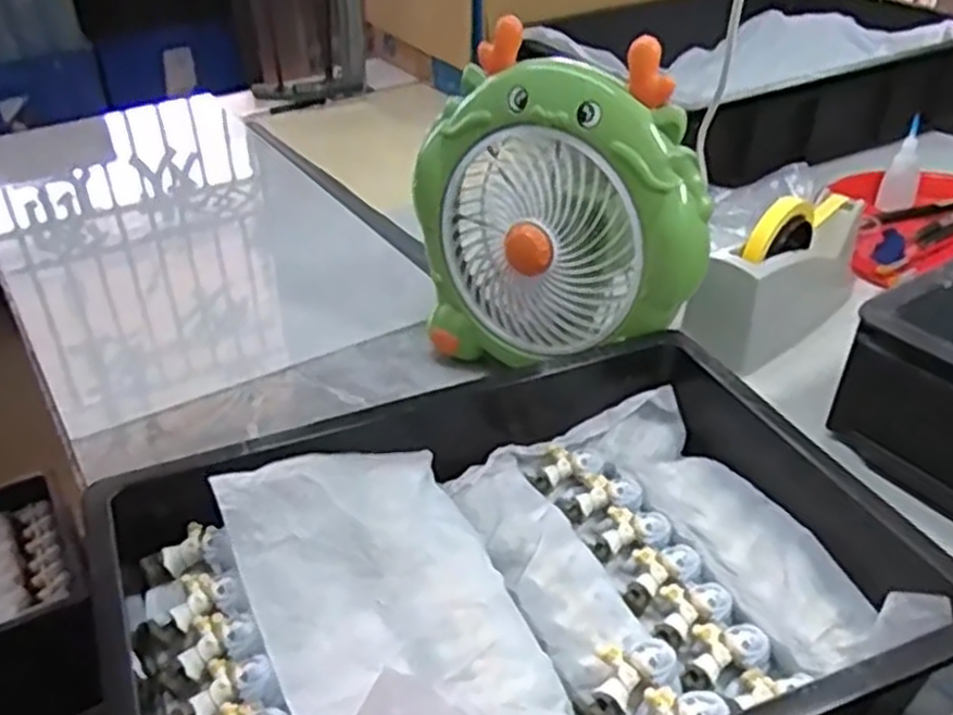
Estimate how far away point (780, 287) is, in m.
0.740
